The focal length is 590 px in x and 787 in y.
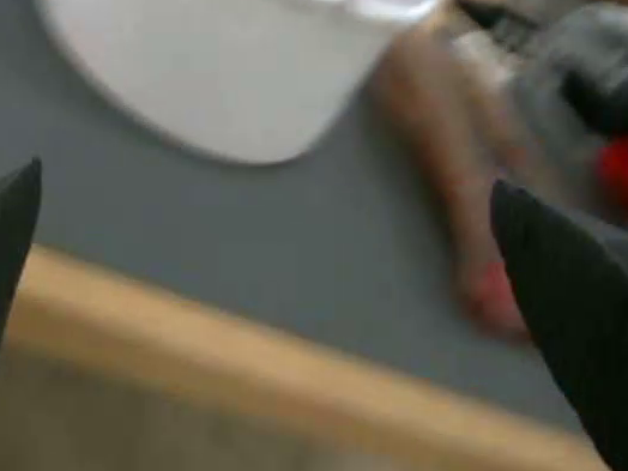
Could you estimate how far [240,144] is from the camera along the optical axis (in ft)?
1.007

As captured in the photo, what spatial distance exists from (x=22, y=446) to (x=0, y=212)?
1.004 meters

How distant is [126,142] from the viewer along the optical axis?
0.283 metres

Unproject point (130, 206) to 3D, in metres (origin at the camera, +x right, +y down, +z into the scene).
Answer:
(-0.086, -0.010, 0.263)

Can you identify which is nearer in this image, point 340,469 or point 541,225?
point 541,225

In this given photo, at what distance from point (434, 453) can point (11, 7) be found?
276 millimetres

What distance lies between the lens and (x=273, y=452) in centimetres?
124.7

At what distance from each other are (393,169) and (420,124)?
32 millimetres

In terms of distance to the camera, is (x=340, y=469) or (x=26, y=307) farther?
(x=340, y=469)

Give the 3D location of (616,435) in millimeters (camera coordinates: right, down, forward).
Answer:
(47, 23, 102)

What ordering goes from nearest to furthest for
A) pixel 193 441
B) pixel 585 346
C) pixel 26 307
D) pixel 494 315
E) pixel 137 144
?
pixel 585 346 < pixel 26 307 < pixel 137 144 < pixel 494 315 < pixel 193 441

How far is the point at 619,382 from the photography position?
101mm

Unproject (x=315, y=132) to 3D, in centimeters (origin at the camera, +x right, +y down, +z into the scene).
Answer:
(0.0, -4.4, 33.4)

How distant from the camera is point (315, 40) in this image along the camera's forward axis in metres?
0.266

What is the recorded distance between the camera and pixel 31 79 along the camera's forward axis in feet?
0.875

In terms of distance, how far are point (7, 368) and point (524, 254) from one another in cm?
108.3

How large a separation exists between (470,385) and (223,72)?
0.180 m

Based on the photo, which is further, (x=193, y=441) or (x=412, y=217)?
(x=193, y=441)

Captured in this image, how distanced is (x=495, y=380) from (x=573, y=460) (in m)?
0.048

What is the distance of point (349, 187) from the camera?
37.5cm

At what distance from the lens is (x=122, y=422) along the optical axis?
1.086m

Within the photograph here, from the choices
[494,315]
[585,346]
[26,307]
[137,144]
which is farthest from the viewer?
[494,315]

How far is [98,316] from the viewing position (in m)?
0.231
